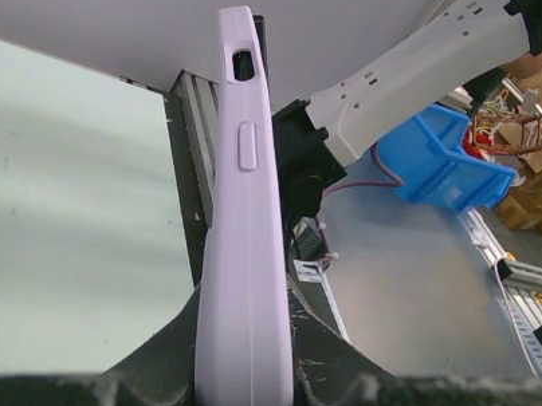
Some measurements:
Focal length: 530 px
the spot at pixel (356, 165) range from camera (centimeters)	87.3
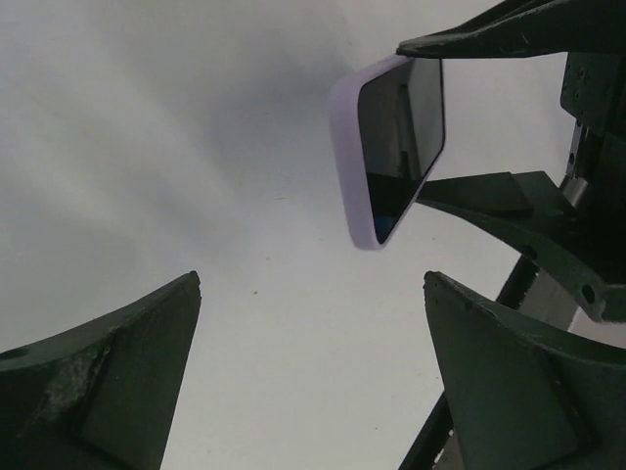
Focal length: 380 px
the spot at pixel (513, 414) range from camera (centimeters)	8.4
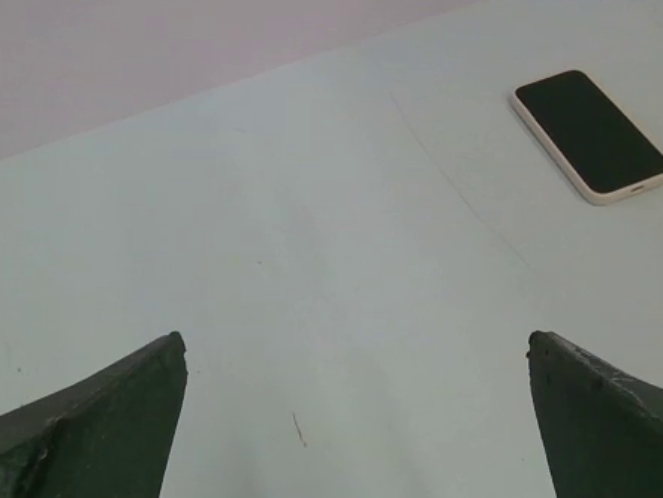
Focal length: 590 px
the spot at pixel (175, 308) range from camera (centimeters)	45.3
